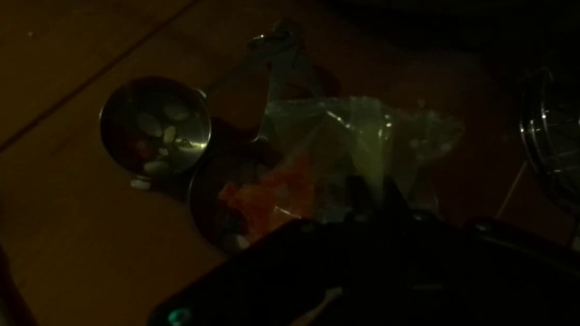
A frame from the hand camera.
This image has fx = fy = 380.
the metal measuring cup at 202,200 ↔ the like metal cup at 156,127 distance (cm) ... 5.7
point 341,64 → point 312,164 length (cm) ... 16.9
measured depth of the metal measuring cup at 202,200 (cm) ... 23.6
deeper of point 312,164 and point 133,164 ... point 133,164
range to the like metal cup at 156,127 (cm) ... 24.9
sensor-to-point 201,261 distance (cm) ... 24.8
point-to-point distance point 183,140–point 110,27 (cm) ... 8.9
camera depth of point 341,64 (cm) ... 31.5
